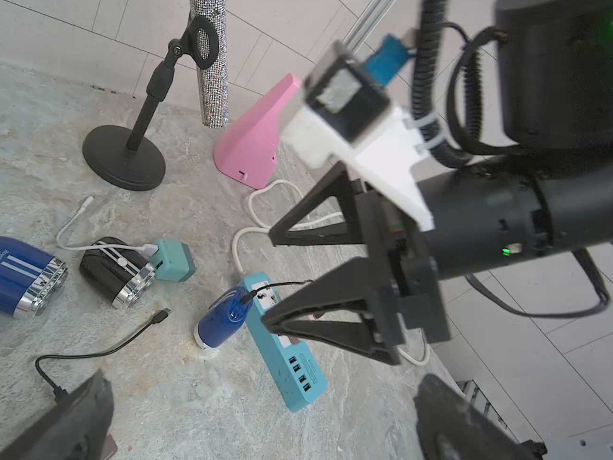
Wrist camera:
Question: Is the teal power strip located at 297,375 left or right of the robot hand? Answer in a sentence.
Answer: Relative to my fingers, the teal power strip located at 297,375 is on my right.

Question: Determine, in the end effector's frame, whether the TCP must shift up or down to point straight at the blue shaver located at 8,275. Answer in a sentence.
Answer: To aim directly at the blue shaver located at 8,275, the end effector must shift, in its own frame, down.

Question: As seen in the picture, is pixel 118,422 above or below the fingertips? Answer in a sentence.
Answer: Pixel 118,422 appears below the fingertips in the picture.

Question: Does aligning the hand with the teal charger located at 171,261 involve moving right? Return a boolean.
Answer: false

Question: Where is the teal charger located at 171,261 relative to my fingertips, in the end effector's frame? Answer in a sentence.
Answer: In the end effector's own frame, reaching the teal charger located at 171,261 takes a move of 10.6 centimetres left, 13.0 centimetres down and 23.5 centimetres forward.

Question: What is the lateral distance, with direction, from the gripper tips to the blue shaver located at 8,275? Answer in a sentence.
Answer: In the left-right direction, the blue shaver located at 8,275 is displaced from the claw by 21.5 centimetres left.

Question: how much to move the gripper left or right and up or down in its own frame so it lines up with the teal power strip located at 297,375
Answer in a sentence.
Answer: To center the teal power strip located at 297,375 on the tool axis, the gripper moves 4.1 centimetres right and 25.6 centimetres down.

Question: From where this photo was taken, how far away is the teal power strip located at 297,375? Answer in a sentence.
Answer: The scene depth at the teal power strip located at 297,375 is 38.2 centimetres.

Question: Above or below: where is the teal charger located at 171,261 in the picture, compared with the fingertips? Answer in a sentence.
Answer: The teal charger located at 171,261 appears above the fingertips in the picture.

